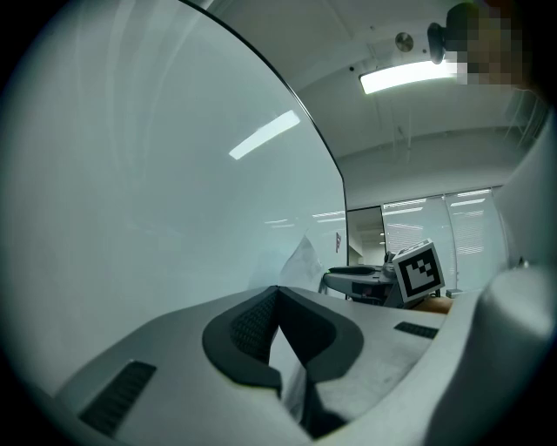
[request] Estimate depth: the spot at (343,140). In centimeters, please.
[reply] approx. 211 centimetres
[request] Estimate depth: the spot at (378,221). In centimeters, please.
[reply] approx. 206 centimetres
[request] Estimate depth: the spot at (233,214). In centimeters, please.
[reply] approx. 10 centimetres
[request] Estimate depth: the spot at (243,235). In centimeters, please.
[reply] approx. 11 centimetres
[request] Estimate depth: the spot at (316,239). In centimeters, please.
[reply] approx. 23 centimetres
